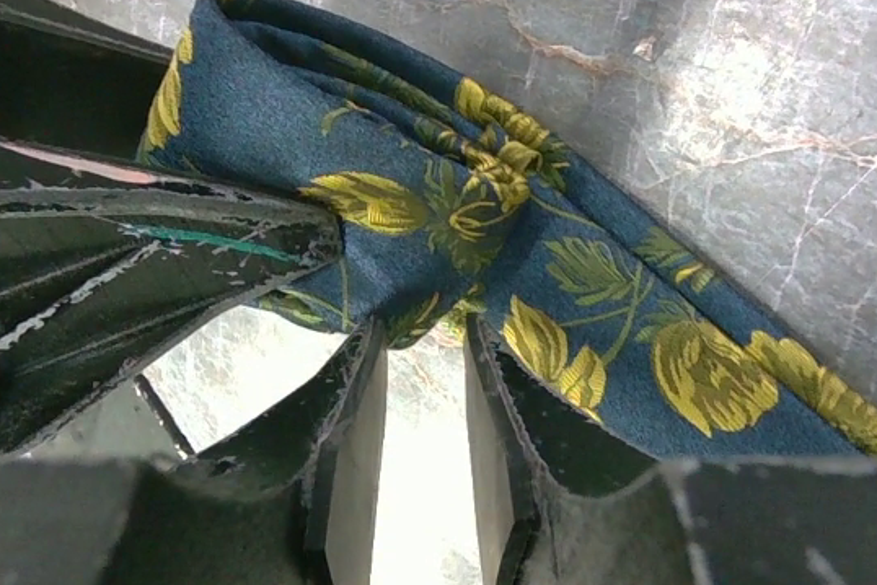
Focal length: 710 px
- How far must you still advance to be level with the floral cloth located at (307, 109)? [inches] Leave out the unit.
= 0.7
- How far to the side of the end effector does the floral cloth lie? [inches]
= 0.8 left
